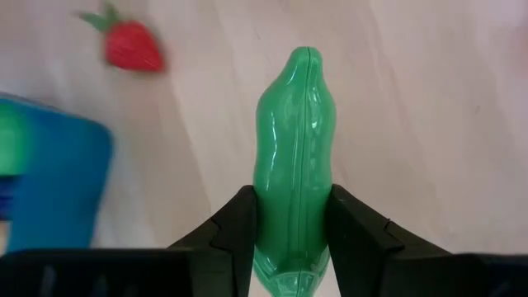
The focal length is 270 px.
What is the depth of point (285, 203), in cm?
9.1
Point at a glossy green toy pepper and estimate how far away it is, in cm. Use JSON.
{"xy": [295, 110], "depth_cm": 8.7}
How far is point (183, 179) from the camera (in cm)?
18.4
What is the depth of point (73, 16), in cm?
20.2
